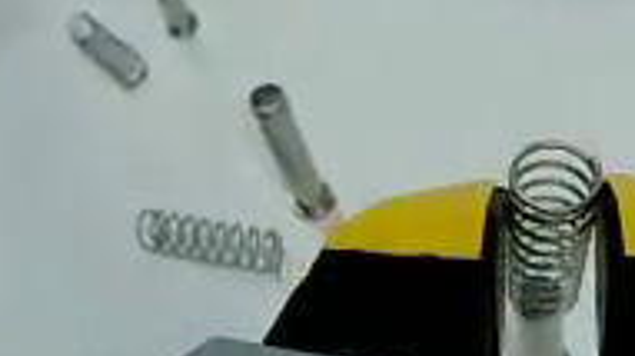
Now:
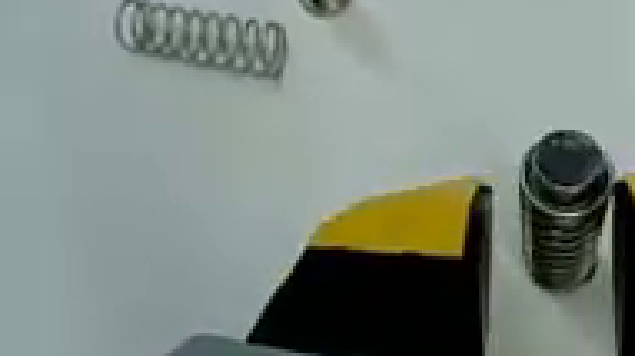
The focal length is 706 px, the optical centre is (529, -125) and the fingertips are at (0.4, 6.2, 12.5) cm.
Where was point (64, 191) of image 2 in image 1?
out of view
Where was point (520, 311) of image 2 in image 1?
out of view
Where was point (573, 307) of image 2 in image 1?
out of view
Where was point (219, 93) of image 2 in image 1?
[229, 286]
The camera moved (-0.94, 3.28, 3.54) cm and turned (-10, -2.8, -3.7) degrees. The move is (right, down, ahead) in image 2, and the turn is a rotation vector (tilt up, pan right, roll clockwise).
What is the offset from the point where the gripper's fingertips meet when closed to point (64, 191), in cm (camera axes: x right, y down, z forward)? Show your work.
In image 1: out of view, so can't triangulate
Estimated depth ≈ 14.5 cm
Right of the camera ≈ -12.5 cm
Down from the camera ≈ 8.5 cm
Offset = (right, down, depth) - fingertips = (-12.5, 8.5, 14.5) - (0.4, 6.2, 12.5) = (-12.9, 2.3, 2.0) cm
Between the fingers? no
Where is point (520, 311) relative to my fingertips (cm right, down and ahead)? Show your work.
In image 1: out of view, so can't triangulate
Estimated depth ≈ 13.3 cm
Right of the camera ≈ -0.2 cm
Down from the camera ≈ 9.5 cm
Offset = (right, down, depth) - fingertips = (-0.2, 9.5, 13.3) - (0.4, 6.2, 12.5) = (-0.6, 3.3, 0.8) cm
Between the fingers? no
